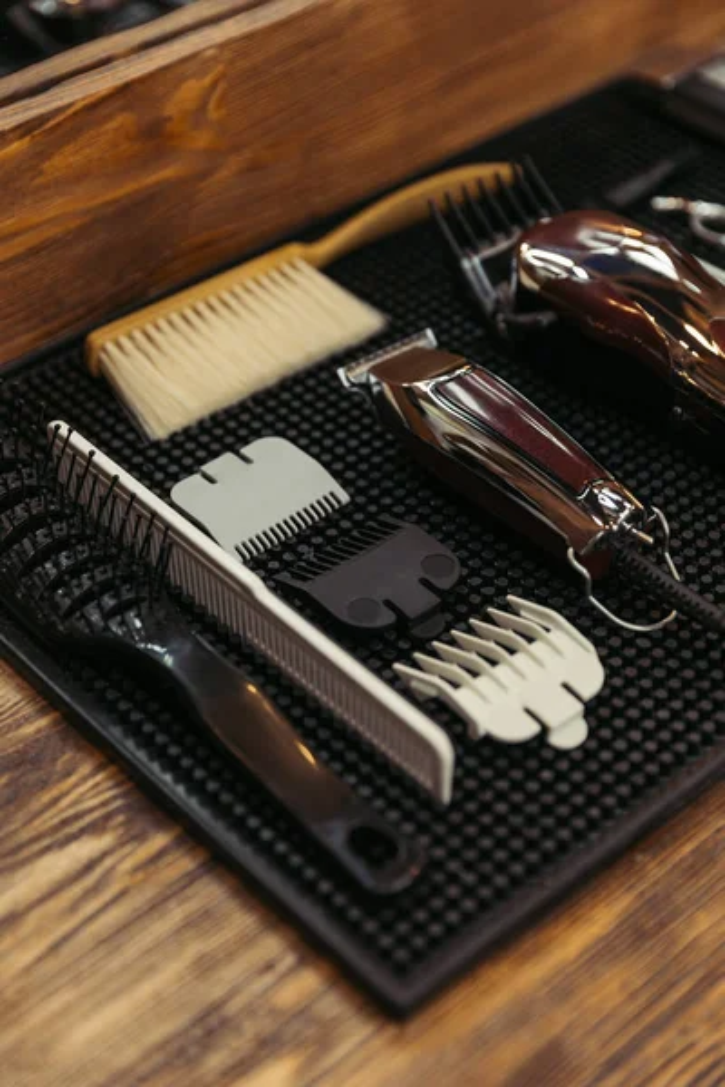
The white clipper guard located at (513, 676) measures 4.5 cm across.
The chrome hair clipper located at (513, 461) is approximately 3.6 cm in width.
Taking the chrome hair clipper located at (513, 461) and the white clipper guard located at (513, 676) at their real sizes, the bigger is the chrome hair clipper.
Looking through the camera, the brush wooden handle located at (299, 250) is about 86.3 cm away.
